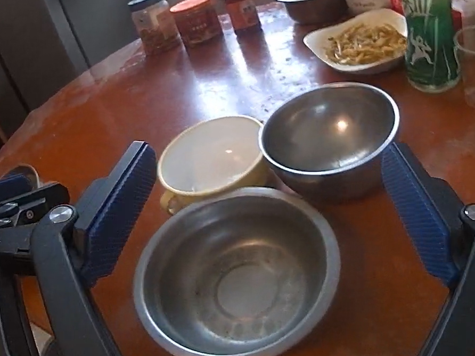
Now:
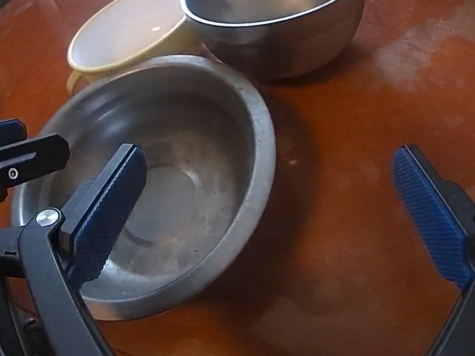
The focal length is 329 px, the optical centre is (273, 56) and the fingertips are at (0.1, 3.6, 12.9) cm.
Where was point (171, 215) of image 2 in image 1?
[258, 299]
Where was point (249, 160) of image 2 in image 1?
[321, 265]
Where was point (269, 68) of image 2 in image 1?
[330, 196]
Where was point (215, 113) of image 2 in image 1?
[289, 229]
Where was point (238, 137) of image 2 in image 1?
[308, 246]
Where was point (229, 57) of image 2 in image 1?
[300, 190]
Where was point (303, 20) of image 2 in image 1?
[356, 169]
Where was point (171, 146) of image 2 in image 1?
[255, 251]
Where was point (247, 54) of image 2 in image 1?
[314, 189]
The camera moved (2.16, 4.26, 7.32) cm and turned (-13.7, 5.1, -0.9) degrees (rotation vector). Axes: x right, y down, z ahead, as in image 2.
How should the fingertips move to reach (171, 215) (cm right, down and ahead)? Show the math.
Same point in image 1: (258, 299)
Lens distortion: too large to triangulate
Depth: about 15.3 cm
Right of the camera: about -5.4 cm
Down from the camera: about 8.4 cm
From the fingertips = (right, down, depth) - fingertips = (-5.4, 8.4, 15.3) - (0.1, 3.6, 12.9) = (-5.5, 4.8, 2.4) cm
If I closed now, would that point be between the fingertips? no
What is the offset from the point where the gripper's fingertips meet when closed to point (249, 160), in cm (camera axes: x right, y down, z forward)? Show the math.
Same point in image 1: (321, 265)
Lens distortion: too large to triangulate
Depth: about 13.8 cm
Right of the camera = (x - centre x) * depth / focal length = (249 - 273) * 13.8 / 329 = -1.0 cm
Down from the camera = (y - centre y) * depth / focal length = (160 - 56) * 13.8 / 329 = 4.4 cm
From the fingertips = (right, down, depth) - fingertips = (-1.0, 4.4, 13.8) - (0.1, 3.6, 12.9) = (-1.1, 0.8, 0.9) cm
If I closed now, would that point be between the fingertips? maybe
